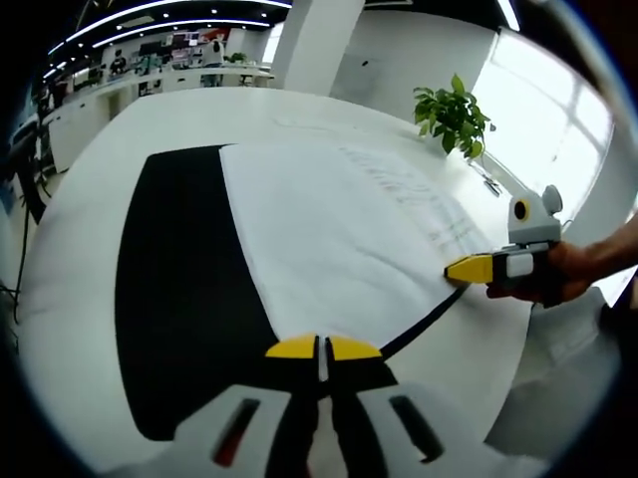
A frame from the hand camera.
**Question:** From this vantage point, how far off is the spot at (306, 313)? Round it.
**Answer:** 5 in

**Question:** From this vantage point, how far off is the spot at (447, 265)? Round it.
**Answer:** 8 in

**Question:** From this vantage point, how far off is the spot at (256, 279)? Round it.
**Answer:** 6 in

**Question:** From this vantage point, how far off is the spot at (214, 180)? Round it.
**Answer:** 8 in

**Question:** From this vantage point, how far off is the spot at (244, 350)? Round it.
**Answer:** 4 in

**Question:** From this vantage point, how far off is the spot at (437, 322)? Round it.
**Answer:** 6 in

